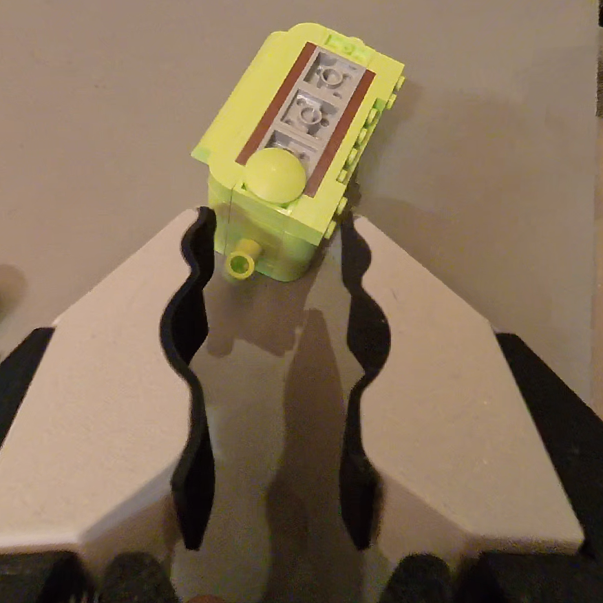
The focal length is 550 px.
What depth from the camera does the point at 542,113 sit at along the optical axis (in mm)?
221

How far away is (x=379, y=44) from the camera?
8.59 inches

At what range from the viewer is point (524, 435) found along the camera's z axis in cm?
7.8

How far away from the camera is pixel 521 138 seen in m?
0.215

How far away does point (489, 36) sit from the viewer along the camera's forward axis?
0.758ft

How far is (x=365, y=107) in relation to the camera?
153mm

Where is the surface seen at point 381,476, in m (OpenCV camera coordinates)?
(0.010, 0.022, 0.072)

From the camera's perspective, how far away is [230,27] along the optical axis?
0.681ft

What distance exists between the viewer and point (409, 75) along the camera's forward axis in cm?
21.6

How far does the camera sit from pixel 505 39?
0.232 m
